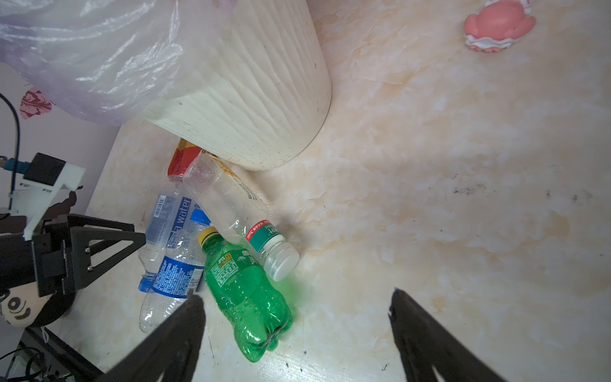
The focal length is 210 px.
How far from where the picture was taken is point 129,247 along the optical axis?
1.016 ft

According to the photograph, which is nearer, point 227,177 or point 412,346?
point 412,346

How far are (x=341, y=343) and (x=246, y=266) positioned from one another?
0.421 ft

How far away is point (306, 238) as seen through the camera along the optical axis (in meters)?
0.278

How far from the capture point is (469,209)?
0.694 feet

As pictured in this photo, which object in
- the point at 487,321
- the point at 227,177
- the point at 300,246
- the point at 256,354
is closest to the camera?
the point at 487,321

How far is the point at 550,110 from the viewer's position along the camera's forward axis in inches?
8.18

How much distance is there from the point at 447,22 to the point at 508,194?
22.7 cm

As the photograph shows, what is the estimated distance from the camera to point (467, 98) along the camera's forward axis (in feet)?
0.802

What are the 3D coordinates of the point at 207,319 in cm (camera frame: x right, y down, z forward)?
(-13.0, 18.2, 30.7)

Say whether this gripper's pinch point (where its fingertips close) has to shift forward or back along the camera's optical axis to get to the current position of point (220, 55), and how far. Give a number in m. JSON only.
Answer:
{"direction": "forward", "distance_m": 0.060}

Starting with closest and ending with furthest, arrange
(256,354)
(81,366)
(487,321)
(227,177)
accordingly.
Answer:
(487,321)
(256,354)
(227,177)
(81,366)

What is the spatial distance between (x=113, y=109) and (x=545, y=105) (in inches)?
14.99

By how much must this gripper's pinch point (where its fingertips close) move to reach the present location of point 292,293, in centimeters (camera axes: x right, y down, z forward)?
(-0.7, 7.5, 16.8)

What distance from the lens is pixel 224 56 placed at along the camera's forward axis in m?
0.158

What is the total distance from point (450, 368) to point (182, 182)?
14.93 inches

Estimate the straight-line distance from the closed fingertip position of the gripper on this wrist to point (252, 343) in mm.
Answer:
160

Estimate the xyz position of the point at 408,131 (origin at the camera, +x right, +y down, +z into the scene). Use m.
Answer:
(0.136, -0.060, 0.262)

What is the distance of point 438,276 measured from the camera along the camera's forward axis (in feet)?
0.675

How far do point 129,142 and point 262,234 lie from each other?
0.591m

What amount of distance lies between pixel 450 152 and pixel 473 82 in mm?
87

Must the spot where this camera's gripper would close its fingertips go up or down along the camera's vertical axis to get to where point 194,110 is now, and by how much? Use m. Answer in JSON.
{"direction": "up", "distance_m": 0.110}

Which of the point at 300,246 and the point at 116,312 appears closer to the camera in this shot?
the point at 300,246

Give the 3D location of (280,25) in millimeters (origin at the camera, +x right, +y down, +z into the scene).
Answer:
(-15, -127, 184)

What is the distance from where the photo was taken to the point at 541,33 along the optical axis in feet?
0.761

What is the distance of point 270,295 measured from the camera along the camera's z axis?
0.788ft

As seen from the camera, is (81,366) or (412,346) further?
(81,366)
